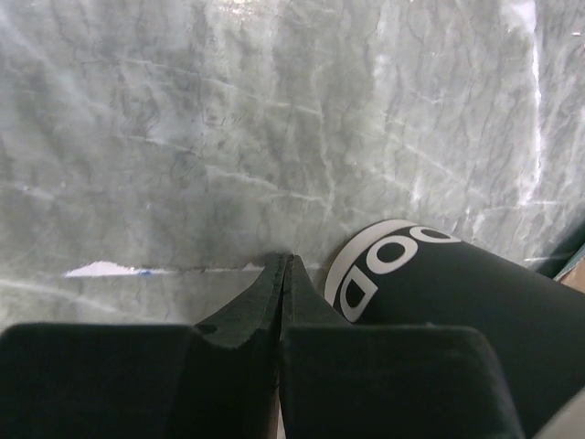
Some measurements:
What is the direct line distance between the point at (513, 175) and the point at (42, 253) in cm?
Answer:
20.0
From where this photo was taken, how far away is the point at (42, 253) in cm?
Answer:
12.2
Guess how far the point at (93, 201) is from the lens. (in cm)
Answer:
11.9
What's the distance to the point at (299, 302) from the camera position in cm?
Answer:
9.3
